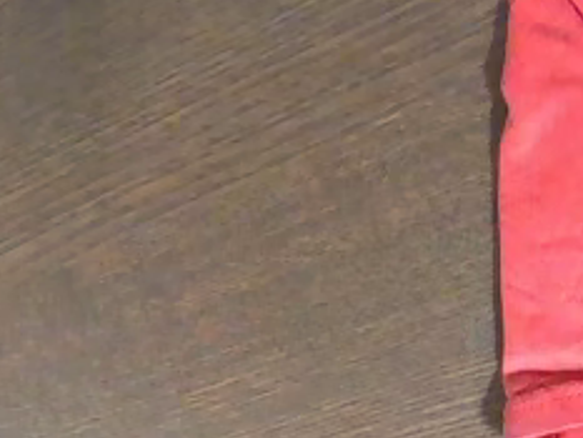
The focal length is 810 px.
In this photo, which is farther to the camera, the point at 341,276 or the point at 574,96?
the point at 341,276

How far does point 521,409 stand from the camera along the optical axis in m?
0.27

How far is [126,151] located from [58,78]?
0.04 m

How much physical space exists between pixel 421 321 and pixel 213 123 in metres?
0.10

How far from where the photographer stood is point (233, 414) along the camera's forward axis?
297 mm

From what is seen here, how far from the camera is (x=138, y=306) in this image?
305mm

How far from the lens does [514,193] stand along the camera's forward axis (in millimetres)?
270

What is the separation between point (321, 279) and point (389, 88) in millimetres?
68

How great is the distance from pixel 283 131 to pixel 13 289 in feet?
0.42

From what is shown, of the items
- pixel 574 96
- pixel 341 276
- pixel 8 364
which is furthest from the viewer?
pixel 8 364

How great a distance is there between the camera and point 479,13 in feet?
0.91

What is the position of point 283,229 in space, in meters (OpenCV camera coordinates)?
(-0.004, 0.004, 0.292)

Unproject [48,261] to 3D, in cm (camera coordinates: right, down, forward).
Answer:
(-9.7, 1.7, 31.3)

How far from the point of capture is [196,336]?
30.0 cm

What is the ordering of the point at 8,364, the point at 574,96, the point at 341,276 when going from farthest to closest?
the point at 8,364, the point at 341,276, the point at 574,96

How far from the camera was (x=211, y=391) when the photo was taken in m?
0.30

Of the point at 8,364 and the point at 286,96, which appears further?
the point at 8,364

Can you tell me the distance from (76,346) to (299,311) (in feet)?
0.30

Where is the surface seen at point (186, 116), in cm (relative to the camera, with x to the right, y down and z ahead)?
(-3.9, -3.7, 30.0)

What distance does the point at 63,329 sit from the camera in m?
0.31

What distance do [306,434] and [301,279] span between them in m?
0.06

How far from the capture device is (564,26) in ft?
0.87

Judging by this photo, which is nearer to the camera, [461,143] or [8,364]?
[461,143]
